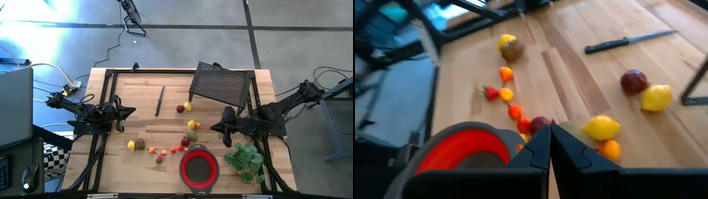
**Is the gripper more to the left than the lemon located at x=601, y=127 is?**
yes

